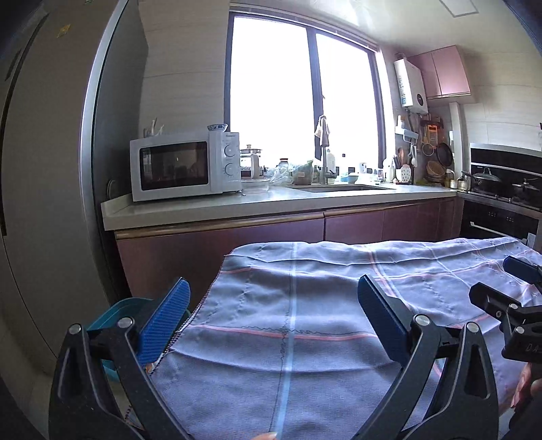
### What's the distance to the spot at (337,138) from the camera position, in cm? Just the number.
150.9

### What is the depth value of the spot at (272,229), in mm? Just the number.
678

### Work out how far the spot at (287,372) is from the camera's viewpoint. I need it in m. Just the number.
0.164

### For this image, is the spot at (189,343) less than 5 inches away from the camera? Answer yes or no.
no

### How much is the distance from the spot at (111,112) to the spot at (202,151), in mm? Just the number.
411

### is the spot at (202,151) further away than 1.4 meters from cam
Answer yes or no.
no

